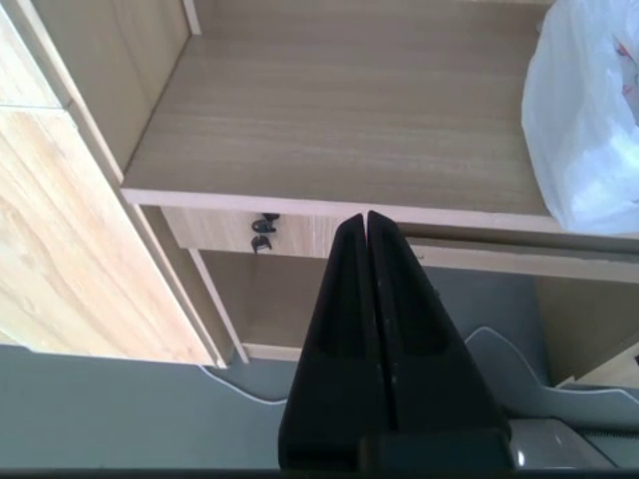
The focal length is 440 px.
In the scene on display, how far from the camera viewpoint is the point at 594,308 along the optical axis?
952 mm

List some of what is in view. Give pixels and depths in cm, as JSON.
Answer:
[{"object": "bag", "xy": [595, 113], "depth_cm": 41.3}]

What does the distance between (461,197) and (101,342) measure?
0.854m

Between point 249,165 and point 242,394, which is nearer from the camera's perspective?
point 249,165

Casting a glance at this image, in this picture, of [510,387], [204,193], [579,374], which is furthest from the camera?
[510,387]

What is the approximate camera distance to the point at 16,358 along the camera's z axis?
46.58 inches

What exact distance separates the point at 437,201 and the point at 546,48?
0.841 ft

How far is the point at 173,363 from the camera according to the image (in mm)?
1172

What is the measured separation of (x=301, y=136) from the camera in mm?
577

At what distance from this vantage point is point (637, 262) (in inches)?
23.37

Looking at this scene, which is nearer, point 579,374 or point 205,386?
point 579,374

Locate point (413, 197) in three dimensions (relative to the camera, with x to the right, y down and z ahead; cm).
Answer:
(11.1, -5.0, 51.9)

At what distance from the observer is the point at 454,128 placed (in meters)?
0.586

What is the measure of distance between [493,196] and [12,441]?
4.060 feet

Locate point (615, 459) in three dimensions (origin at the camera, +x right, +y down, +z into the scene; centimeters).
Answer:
(71.3, 53.1, 103.1)

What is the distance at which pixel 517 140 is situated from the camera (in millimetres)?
573

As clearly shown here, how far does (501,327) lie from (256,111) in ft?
3.107

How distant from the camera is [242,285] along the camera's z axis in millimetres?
1025
